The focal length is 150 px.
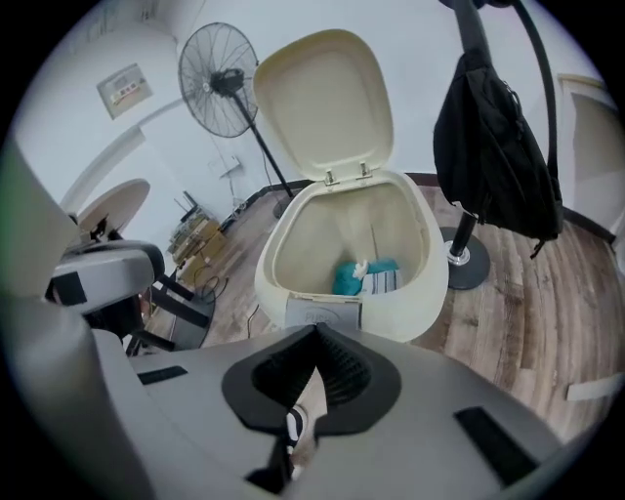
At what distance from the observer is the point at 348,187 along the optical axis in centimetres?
26.7

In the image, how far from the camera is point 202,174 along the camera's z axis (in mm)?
1360

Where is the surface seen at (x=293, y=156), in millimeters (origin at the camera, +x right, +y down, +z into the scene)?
(-38, -185, 259)

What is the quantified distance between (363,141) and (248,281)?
2.988ft

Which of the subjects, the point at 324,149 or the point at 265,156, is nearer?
the point at 324,149

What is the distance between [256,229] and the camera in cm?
132.6

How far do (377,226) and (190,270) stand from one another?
1562 mm

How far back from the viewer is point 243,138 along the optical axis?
4.797ft

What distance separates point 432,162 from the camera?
66.5 cm

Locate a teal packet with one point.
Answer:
[351,275]

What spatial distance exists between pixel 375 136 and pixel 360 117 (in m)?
0.04

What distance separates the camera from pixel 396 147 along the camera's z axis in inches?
28.90

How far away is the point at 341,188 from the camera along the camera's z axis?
27.2 cm

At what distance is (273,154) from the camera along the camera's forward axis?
1311 millimetres

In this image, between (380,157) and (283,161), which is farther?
(283,161)

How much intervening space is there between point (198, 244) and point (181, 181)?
77.6cm

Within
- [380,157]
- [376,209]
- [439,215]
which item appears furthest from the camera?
[439,215]

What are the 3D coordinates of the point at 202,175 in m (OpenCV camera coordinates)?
(-1.273, -0.880, 1.366)
